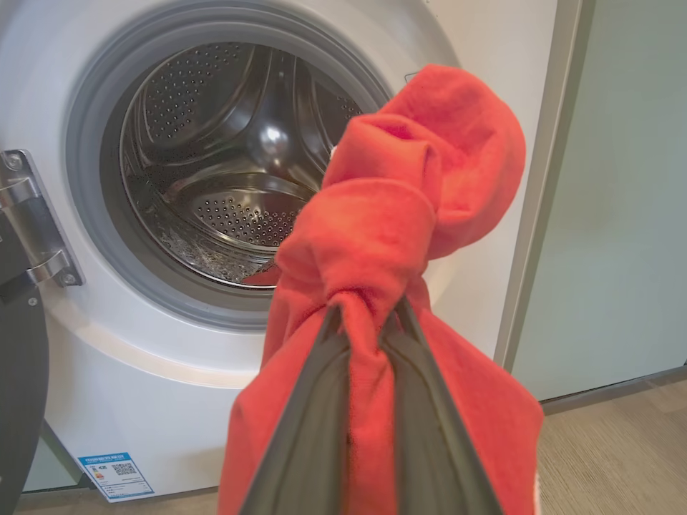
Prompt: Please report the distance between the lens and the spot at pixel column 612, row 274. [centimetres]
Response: 48.1cm

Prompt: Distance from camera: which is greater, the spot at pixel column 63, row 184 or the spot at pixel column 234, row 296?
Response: the spot at pixel column 234, row 296

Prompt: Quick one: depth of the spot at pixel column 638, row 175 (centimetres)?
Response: 40.6cm

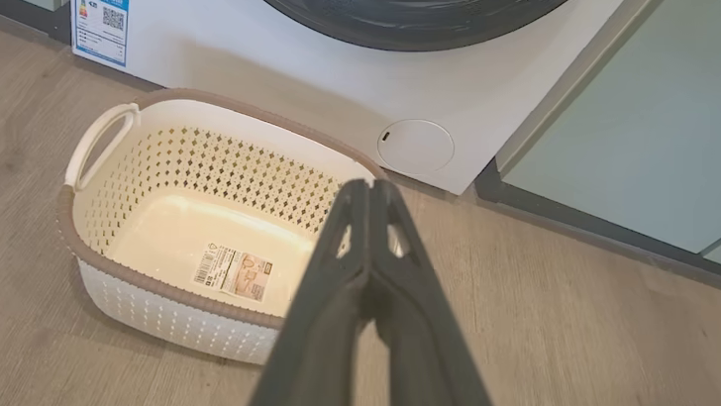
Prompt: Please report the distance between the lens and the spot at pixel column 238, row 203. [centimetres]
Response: 64.5cm

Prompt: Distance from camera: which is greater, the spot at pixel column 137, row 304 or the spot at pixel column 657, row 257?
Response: the spot at pixel column 657, row 257

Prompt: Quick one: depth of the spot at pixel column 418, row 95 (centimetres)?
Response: 65.4cm

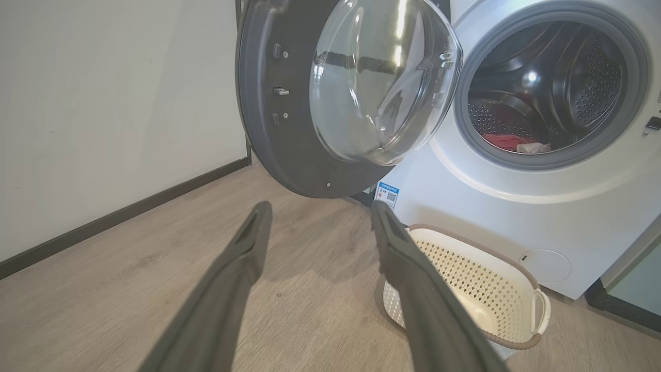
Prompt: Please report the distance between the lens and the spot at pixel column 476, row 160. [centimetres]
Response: 66.1cm

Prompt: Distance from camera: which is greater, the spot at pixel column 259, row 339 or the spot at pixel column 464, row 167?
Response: the spot at pixel column 464, row 167

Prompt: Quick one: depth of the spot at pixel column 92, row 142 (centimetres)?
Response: 71.3cm

